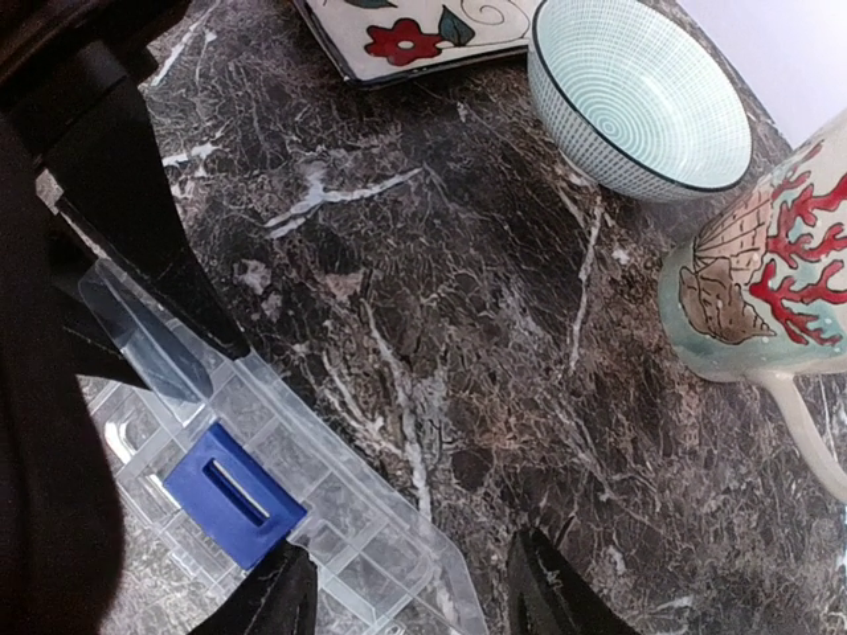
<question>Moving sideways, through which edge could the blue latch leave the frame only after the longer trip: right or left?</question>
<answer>Right</answer>
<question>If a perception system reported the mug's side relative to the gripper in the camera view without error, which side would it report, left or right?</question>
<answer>Right</answer>
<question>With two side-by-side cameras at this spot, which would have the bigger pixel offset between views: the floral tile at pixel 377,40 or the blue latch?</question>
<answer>The blue latch</answer>
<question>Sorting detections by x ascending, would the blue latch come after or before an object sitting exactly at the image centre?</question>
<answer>Before</answer>
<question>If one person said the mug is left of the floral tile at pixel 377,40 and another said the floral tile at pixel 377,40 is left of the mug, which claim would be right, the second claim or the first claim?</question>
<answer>The second claim</answer>
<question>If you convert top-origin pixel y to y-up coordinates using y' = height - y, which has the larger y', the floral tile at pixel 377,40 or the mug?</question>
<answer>The floral tile</answer>
